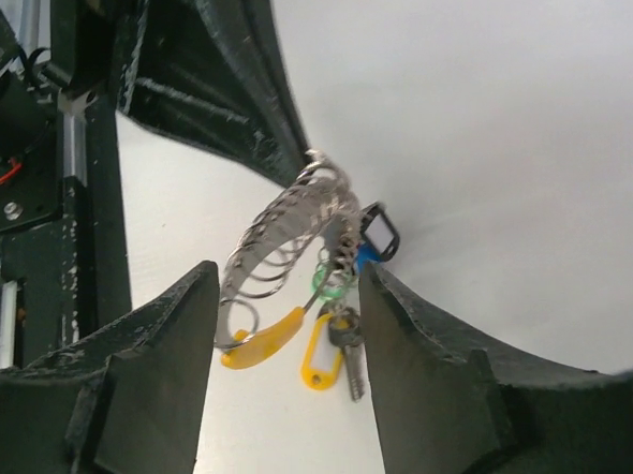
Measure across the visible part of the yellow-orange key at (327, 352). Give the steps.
Physical span ≈ 2.2 cm
Opposite edges: (308, 347), (341, 357)
Span in the image = √((341 - 308)² + (357 - 347)²) = 34 px
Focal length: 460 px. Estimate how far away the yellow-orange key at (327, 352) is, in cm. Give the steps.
Depth = focal length × physical span / span in the image = 460 × 2.2 / 34 = 29.8 cm
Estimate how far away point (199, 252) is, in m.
0.35
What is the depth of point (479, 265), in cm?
31.0
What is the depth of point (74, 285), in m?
0.34
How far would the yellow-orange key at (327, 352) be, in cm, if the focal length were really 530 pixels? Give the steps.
Depth = focal length × physical span / span in the image = 530 × 2.2 / 34 = 34.3 cm
